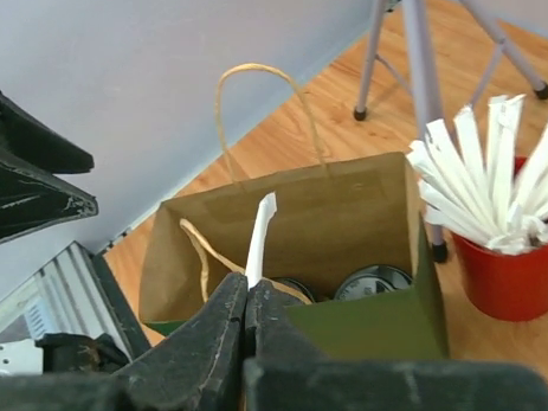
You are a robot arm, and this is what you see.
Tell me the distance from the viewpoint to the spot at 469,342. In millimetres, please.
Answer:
546 millimetres.
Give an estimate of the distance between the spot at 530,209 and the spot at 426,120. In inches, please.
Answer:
5.1 inches.
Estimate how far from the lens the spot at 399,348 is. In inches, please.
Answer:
16.4 inches.
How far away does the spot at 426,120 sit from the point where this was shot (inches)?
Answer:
20.3 inches.
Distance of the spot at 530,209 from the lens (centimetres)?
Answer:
47.1 centimetres.
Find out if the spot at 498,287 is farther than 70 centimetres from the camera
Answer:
No.
